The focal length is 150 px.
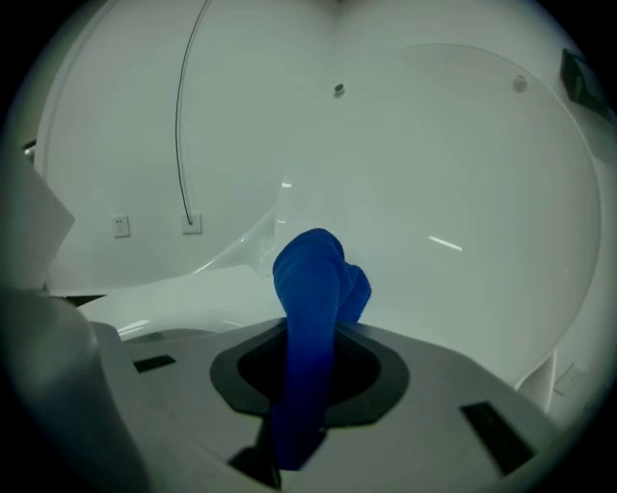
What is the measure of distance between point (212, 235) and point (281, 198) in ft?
1.811

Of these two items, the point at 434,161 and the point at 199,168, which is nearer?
the point at 434,161

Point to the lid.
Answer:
[453, 183]

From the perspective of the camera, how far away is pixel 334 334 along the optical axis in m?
0.082

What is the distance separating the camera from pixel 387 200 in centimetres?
13.4

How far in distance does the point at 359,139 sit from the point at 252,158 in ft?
1.950

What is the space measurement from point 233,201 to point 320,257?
64.8cm

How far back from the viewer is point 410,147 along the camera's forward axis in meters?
0.117

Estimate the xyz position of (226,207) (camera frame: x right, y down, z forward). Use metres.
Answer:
(-0.380, -0.181, 0.588)

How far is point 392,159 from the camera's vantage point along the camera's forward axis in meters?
0.128

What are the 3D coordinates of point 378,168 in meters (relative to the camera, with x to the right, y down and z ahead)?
(0.073, -0.085, 0.137)

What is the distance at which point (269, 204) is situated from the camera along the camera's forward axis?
0.695m

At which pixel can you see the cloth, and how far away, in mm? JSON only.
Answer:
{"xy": [313, 288], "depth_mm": 89}

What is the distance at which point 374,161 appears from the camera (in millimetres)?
139

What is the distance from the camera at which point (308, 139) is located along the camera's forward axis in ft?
0.633

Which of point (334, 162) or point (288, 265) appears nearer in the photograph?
point (288, 265)

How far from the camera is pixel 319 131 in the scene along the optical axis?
18.4 centimetres

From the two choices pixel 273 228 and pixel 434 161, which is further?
pixel 273 228

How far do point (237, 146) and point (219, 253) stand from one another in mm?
499
